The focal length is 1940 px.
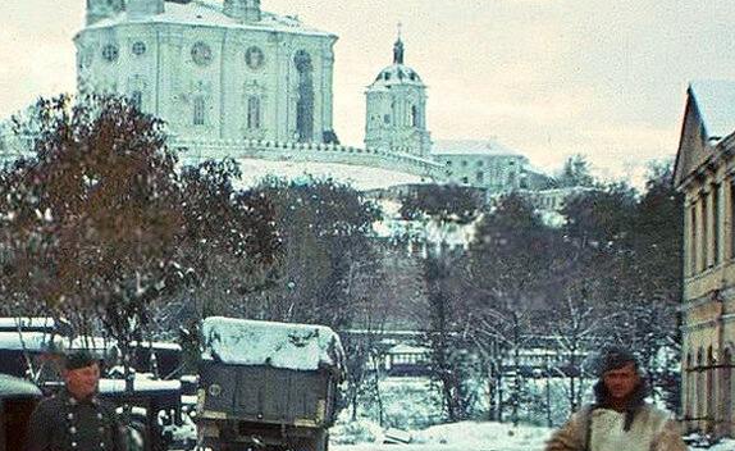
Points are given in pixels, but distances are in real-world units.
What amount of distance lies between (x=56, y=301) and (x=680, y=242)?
141 feet

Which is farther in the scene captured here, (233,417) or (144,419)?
(233,417)

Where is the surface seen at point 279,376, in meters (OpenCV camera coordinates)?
(-1.58, 2.71, 34.93)

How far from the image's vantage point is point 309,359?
3528 centimetres

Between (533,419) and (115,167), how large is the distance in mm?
33520

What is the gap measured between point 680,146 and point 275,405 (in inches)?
921

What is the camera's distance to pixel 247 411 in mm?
34437

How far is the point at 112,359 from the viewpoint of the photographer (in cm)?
4174

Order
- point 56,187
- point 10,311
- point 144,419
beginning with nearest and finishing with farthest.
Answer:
point 144,419 → point 56,187 → point 10,311

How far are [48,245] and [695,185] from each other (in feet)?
65.8

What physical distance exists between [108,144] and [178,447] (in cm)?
845

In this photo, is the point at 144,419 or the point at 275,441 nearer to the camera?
the point at 144,419

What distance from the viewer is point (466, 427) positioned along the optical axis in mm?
61963

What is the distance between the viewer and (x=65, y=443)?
35.5ft

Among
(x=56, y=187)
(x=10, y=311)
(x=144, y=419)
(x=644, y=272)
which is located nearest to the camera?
(x=144, y=419)

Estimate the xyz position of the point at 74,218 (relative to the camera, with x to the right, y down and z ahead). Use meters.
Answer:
(-6.09, -0.15, 40.31)

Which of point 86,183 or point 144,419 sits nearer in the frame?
point 144,419

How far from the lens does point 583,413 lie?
34.7 feet

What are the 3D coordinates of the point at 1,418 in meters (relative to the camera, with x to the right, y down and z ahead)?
(-2.09, 1.10, 11.01)

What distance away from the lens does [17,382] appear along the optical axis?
1143cm

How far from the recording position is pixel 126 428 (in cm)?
1138

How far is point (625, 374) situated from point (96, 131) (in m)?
33.6

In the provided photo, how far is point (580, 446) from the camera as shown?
10509 mm
